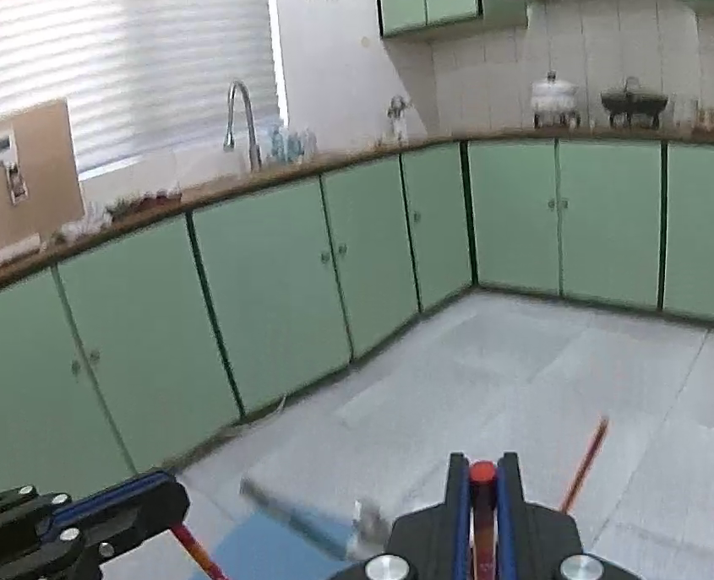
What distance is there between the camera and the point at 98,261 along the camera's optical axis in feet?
4.290

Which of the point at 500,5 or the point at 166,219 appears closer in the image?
the point at 166,219

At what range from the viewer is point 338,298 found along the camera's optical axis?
187.9cm

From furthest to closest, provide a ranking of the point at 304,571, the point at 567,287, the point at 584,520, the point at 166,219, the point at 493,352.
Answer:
the point at 567,287 → the point at 493,352 → the point at 166,219 → the point at 584,520 → the point at 304,571

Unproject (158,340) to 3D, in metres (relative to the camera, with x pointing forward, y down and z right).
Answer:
(1.458, 0.133, -0.596)

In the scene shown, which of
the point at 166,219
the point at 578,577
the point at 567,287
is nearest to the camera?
the point at 578,577

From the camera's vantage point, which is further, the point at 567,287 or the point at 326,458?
the point at 567,287

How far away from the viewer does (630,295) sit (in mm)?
1934

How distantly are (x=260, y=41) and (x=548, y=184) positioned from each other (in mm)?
1427

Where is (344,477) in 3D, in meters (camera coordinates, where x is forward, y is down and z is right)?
(1.380, 0.515, -0.049)

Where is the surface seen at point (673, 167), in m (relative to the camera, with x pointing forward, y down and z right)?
(1.627, -0.490, 1.139)

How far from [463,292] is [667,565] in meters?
1.790

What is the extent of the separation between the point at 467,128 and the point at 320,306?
5.193 ft

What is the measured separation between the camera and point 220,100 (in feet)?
6.761

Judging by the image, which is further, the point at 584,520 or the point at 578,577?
the point at 584,520

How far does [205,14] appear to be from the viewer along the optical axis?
6.310 ft

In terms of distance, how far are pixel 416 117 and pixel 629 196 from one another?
1.342 meters

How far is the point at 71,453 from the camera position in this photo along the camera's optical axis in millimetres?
1279

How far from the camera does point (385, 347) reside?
2104 millimetres

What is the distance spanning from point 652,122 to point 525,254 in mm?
836

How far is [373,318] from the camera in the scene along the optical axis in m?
2.015

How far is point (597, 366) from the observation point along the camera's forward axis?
1.648 meters

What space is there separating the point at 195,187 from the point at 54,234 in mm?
651
